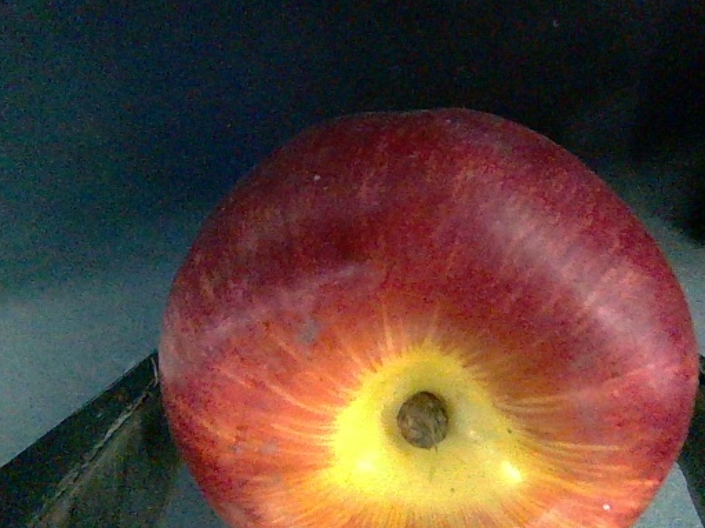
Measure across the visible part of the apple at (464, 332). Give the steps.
Real size ~ 7.0 cm
Opposite edges: (163, 332), (693, 332)
Size in the image = 693 - 163 = 530 px
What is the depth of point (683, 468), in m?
0.089
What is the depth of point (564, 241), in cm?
6.5
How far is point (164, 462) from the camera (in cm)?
8.2
